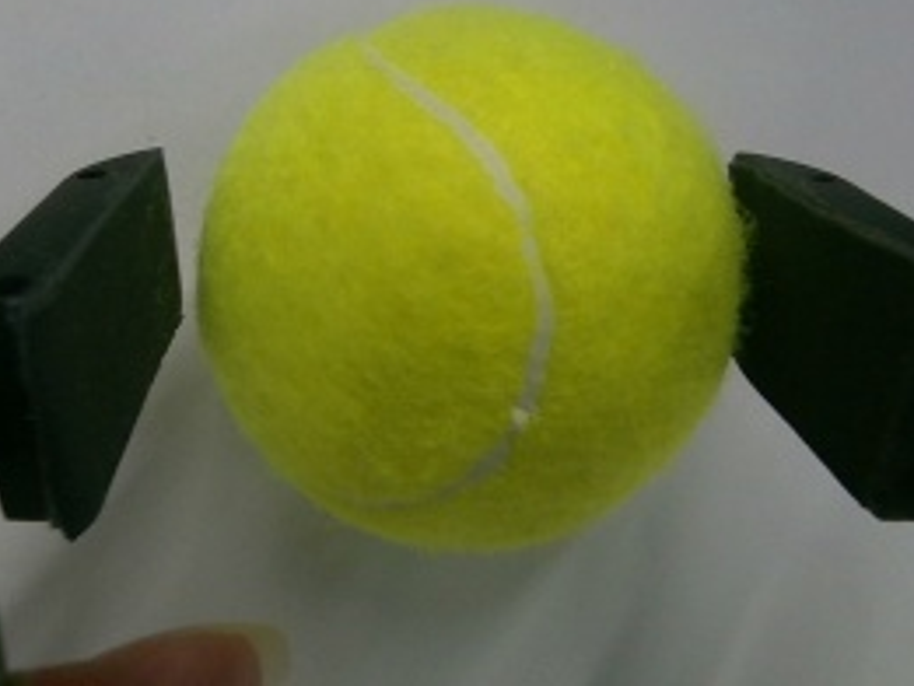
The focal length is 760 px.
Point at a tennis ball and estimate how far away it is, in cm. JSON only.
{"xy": [471, 243], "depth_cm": 6.7}
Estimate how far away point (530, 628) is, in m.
0.12
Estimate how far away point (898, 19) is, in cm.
18.1
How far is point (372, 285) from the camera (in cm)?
6.8
